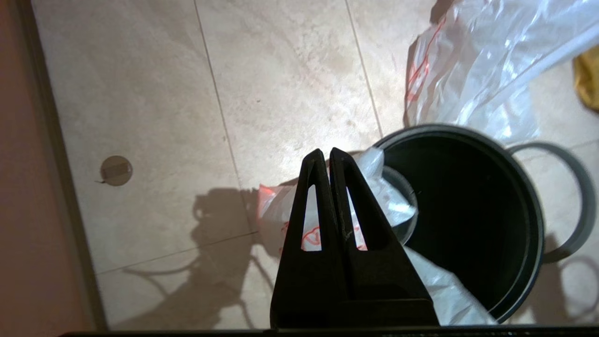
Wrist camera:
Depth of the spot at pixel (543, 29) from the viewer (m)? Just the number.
0.430
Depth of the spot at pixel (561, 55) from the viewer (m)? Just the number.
0.445
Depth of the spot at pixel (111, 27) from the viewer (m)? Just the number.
0.579
